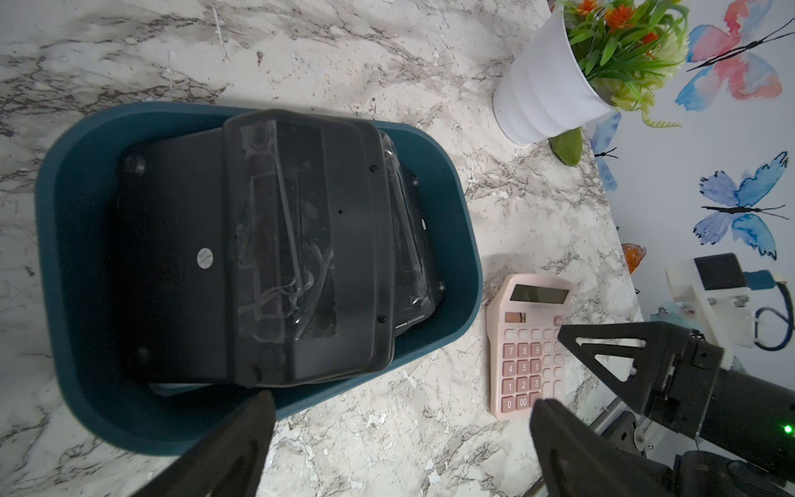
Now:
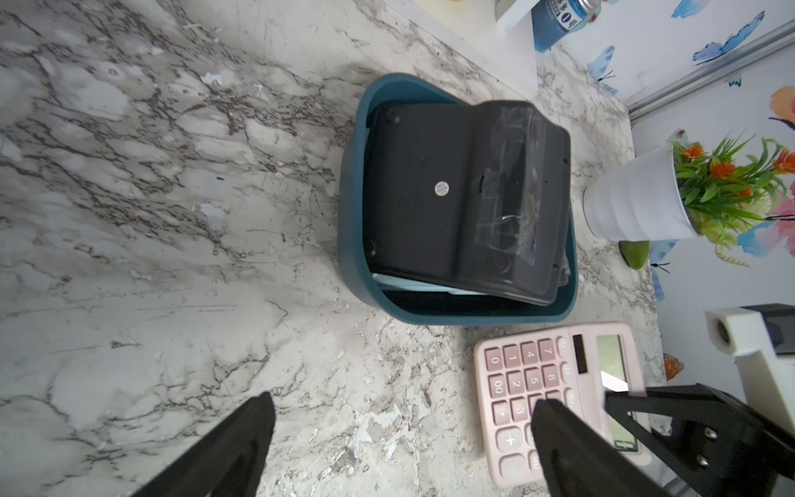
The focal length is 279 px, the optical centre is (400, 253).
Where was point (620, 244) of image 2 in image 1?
[550, 143]
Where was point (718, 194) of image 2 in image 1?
[619, 50]
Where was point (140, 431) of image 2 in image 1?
out of view
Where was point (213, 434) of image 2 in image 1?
on the gripper
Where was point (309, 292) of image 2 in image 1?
hidden
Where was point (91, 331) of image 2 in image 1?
out of view
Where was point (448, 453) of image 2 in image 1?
[353, 437]
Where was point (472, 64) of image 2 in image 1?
out of view
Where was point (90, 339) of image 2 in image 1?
out of view
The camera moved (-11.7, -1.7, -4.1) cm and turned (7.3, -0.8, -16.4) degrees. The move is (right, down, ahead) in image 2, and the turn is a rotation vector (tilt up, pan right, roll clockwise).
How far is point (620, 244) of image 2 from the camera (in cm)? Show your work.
Same point in image 1: (550, 143)
Lens distortion: small
With the camera's turn undone = (550, 143) rotated by (-7.3, 0.8, 16.4) degrees = (570, 227)
Disparity in x = 570 - 620 = -50 px
Pixels from centre = 570 - 400 = 170 px
Depth = (focal length * move right - pixels from centre * move ahead) / disparity = (279 * (-11.7) - 170 * (-4.1)) / (-50) = (-3264.3 - (-697)) / (-50) = -2567.3 / (-50) = 51.3 cm
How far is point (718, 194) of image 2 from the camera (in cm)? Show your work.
Same point in image 1: (619, 50)
Lens distortion: small, but non-square pixels can throw off triangulation
Depth: about 33.4 cm
